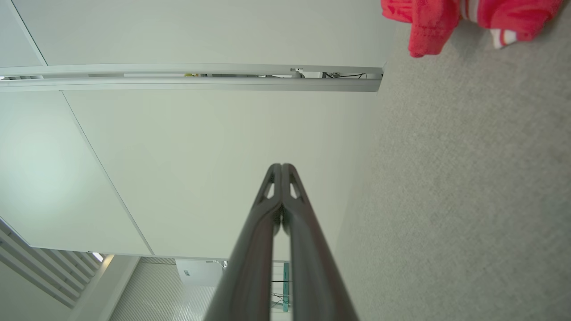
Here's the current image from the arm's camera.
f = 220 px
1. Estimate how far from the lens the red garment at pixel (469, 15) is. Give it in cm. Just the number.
13.9
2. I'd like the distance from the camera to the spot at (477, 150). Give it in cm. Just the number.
14.9
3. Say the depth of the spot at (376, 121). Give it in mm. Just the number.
353
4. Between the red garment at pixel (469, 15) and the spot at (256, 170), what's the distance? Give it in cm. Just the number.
76.7
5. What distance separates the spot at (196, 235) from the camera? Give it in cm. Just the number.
112.9
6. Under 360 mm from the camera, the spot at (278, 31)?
No
